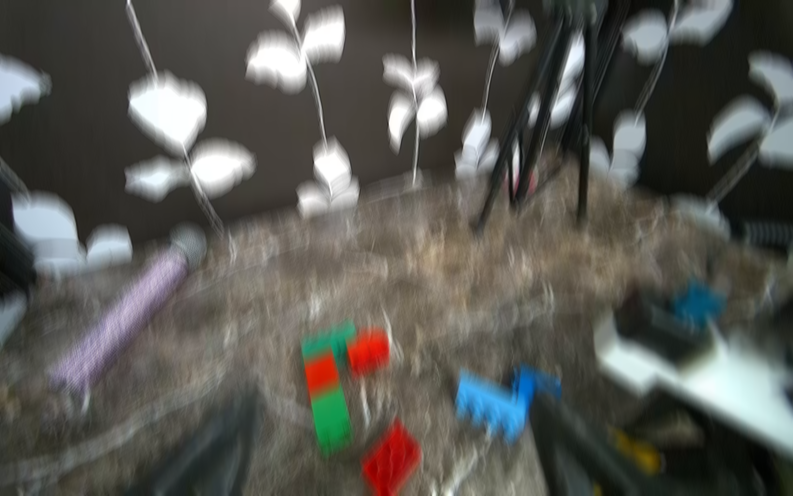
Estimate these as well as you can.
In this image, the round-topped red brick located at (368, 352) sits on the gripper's left.
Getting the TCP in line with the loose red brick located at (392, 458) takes 0 cm right and 19 cm down.
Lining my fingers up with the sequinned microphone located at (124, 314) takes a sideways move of 34 cm left.
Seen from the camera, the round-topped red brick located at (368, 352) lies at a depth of 31 cm.
